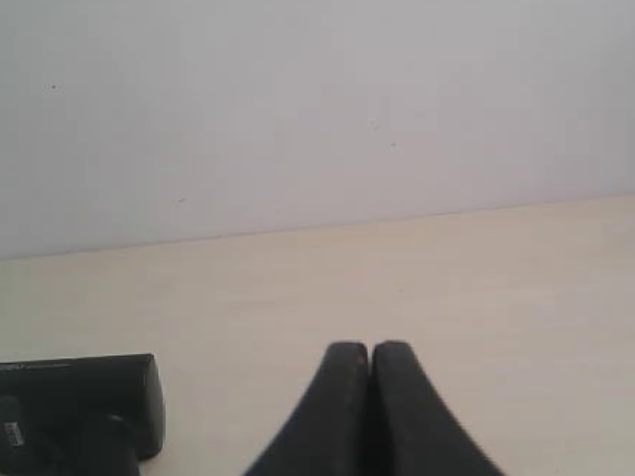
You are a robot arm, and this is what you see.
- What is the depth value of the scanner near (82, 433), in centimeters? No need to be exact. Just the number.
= 36
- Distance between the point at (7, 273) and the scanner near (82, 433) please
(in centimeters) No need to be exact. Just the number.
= 34
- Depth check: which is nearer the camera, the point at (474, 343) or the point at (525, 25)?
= point at (474, 343)
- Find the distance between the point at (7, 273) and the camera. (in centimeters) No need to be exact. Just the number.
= 66
